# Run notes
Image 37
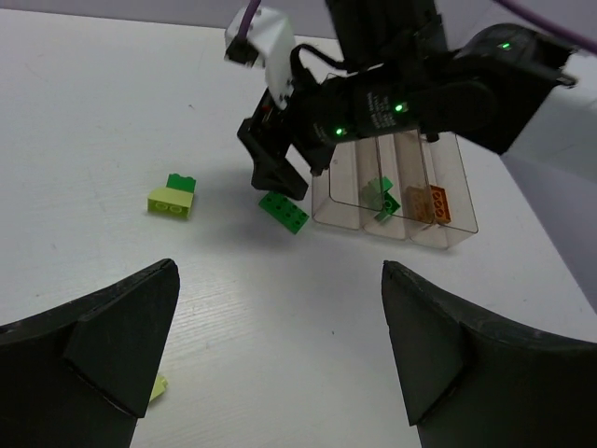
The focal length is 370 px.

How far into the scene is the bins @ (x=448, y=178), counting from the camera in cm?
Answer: 61
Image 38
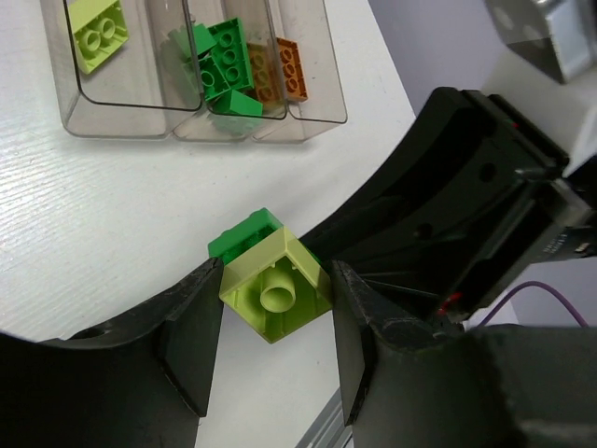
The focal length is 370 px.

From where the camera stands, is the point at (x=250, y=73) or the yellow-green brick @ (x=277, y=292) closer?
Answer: yellow-green brick @ (x=277, y=292)
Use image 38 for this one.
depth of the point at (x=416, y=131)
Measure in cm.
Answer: 17
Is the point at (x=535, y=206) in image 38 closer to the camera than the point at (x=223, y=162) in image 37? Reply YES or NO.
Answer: YES
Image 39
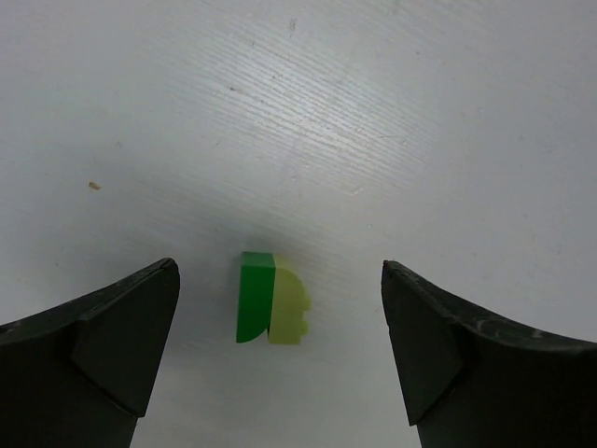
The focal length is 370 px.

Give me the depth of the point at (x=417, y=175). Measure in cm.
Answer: 24
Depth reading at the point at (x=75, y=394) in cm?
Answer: 8
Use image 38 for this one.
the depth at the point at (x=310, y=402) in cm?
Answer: 36
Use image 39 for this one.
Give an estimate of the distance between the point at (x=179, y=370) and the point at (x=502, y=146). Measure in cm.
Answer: 26
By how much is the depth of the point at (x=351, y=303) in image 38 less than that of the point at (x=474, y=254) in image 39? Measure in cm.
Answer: 16
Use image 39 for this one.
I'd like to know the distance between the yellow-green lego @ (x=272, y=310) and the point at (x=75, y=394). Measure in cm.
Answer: 14
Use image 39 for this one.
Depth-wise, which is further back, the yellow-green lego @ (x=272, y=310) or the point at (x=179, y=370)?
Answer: point at (x=179, y=370)
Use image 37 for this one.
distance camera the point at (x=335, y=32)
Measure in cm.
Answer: 27
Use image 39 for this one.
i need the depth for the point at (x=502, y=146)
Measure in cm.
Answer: 24
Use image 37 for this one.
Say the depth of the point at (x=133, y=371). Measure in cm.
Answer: 11
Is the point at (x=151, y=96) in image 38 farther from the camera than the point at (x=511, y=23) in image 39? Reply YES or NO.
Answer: YES
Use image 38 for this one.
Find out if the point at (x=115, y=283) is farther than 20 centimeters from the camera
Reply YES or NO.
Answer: YES
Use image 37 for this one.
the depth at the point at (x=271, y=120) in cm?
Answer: 32
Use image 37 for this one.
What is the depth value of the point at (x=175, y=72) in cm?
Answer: 54
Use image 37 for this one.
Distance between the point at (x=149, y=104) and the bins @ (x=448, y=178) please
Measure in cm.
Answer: 47
